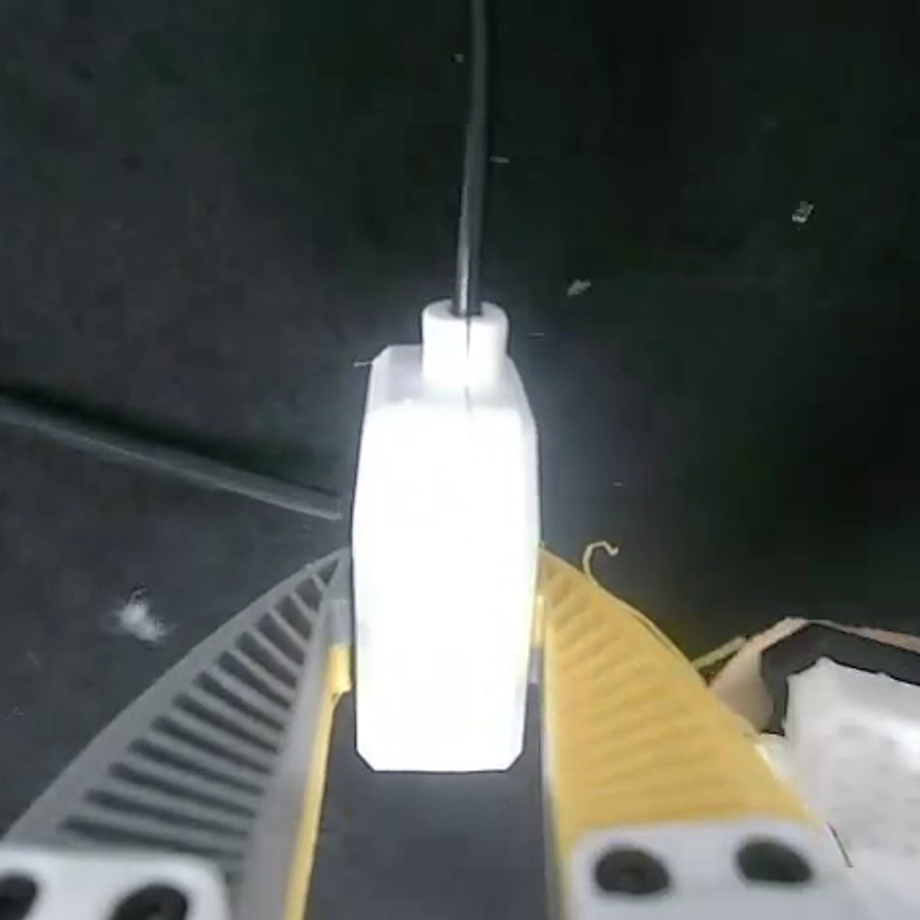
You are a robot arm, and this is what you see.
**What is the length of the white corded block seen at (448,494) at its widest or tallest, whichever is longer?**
6.6 cm

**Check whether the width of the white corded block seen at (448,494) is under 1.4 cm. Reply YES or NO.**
NO

